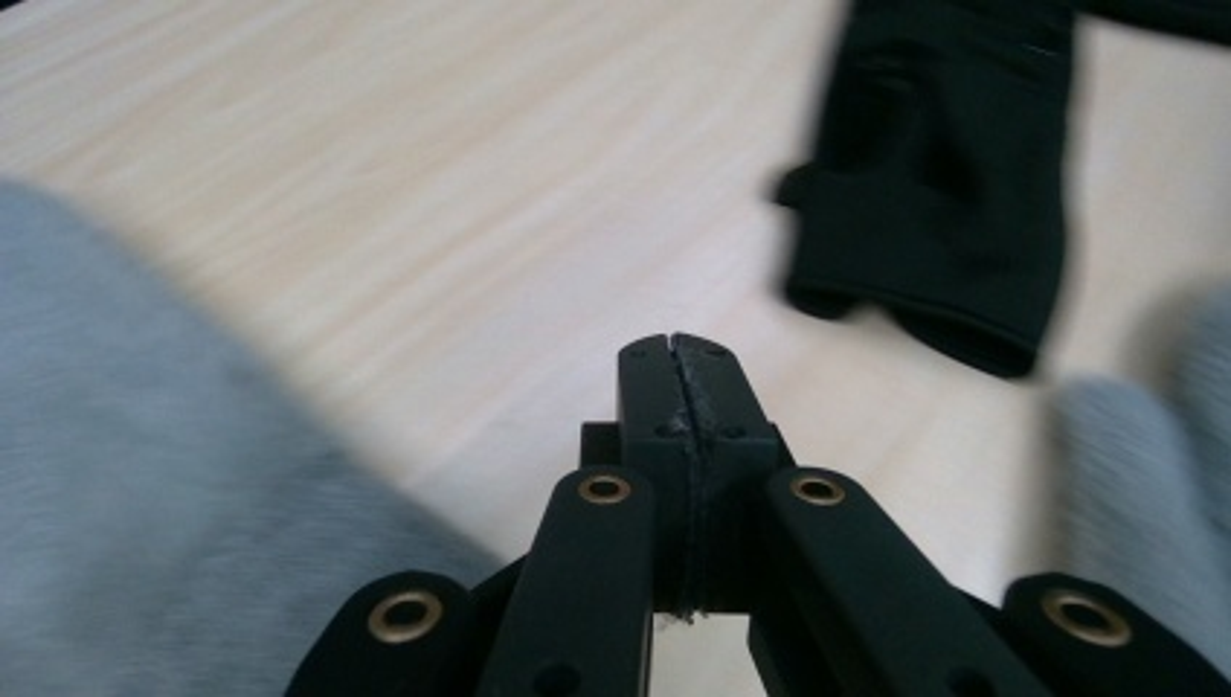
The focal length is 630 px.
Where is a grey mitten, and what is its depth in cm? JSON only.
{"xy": [1148, 471], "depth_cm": 18.0}
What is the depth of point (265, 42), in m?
0.259
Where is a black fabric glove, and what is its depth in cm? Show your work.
Pixel: (921, 196)
Edges: (788, 177), (1061, 190)
Apparent span = √((1061 − 788)² + (190 − 177)²) = 273 px
Physical span ≈ 9.0 cm
Distance = focal length × physical span ÷ apparent span = 630 × 9.0 ÷ 273 = 20.8 cm
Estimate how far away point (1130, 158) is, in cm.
24.1
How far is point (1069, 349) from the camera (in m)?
0.203
